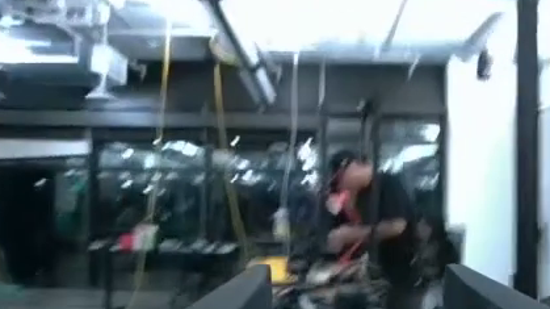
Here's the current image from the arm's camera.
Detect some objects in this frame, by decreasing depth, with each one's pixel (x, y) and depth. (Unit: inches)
- black metal post: [95, 232], 196.1 in
- red object: [125, 241], 194.6 in
- white container: [145, 236], 193.8 in
- black metal post: [205, 191], 192.7 in
- yellow hanging cable: [238, 225], 187.7 in

